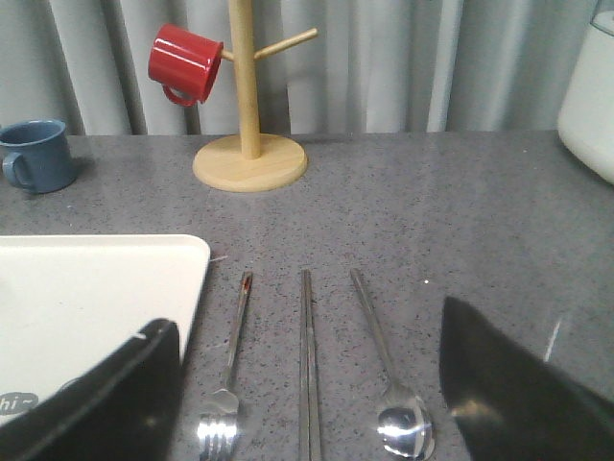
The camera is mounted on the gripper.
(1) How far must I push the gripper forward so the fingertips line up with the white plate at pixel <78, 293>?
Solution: 27.0 centimeters along the approach axis.
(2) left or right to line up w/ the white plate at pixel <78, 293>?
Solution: I'd say left.
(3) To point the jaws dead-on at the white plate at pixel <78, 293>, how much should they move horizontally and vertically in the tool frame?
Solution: The gripper should go 20.4 centimeters left and 13.7 centimeters down.
